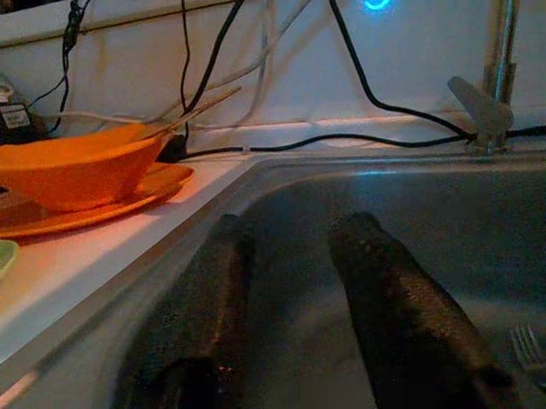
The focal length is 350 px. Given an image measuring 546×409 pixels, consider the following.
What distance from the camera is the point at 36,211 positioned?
0.337m

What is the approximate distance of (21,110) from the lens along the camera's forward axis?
1.822 ft

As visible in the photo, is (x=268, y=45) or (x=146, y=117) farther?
(x=146, y=117)

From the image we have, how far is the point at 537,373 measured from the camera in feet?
1.016

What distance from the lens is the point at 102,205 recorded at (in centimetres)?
33.5

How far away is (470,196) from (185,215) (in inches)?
11.02

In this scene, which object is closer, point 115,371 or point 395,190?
point 115,371

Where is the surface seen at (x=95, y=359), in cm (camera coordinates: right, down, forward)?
(-7.7, 6.9, 15.0)

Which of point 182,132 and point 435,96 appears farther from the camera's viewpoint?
point 182,132

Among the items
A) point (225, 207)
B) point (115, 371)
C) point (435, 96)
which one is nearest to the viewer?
point (115, 371)

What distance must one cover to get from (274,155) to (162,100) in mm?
189

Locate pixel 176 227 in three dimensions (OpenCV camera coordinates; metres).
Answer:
(-0.076, 0.021, 0.276)

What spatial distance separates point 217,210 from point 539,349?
0.335 m

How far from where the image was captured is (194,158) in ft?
1.600

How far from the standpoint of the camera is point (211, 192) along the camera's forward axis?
35.6 cm

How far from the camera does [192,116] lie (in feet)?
1.124

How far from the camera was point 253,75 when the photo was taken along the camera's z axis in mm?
452

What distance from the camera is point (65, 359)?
15.0 centimetres

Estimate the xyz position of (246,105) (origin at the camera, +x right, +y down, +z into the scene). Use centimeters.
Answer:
(-3.3, -13.4, 47.6)

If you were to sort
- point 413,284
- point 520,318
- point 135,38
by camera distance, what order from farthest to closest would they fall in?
point 135,38 → point 520,318 → point 413,284

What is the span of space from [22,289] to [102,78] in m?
0.405

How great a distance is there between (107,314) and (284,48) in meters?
0.372

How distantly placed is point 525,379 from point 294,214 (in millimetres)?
260
